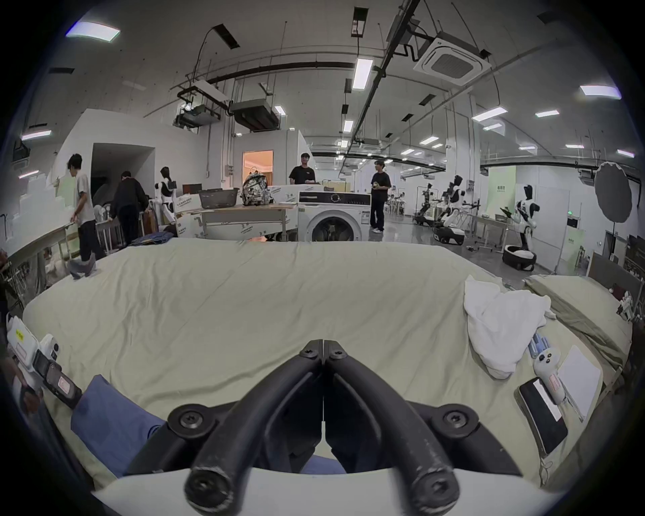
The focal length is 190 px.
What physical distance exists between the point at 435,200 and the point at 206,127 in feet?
26.240

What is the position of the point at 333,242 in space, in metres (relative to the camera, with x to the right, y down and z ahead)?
(0.054, -0.079, 0.973)

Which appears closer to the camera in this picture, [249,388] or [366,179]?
[249,388]

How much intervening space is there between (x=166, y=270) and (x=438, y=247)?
1.353m

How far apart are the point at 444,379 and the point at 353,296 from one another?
0.299 metres

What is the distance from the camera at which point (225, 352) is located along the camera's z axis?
286mm

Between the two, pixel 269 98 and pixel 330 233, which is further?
pixel 269 98

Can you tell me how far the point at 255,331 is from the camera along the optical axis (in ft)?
1.146

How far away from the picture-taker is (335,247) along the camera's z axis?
2.887ft

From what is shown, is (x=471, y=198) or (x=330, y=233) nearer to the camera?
(x=330, y=233)

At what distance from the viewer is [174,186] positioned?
2.924 meters

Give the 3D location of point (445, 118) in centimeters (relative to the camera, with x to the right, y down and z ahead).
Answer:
(443.6, -506.1, 470.6)

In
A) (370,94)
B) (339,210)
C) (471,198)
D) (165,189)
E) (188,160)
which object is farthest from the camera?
(471,198)

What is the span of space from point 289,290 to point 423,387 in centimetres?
38.8

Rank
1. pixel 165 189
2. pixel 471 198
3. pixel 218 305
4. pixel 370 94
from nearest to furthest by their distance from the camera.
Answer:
pixel 218 305 < pixel 165 189 < pixel 370 94 < pixel 471 198

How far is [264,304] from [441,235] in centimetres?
422.6

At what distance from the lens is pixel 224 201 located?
137.5 centimetres

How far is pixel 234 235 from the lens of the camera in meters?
2.258

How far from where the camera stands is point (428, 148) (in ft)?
20.389

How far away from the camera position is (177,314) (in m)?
0.355

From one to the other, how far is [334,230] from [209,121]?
6.121 m

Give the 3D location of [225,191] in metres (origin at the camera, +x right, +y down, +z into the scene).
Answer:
(-0.771, -0.535, 1.344)

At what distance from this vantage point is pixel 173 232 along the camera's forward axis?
2.907 metres
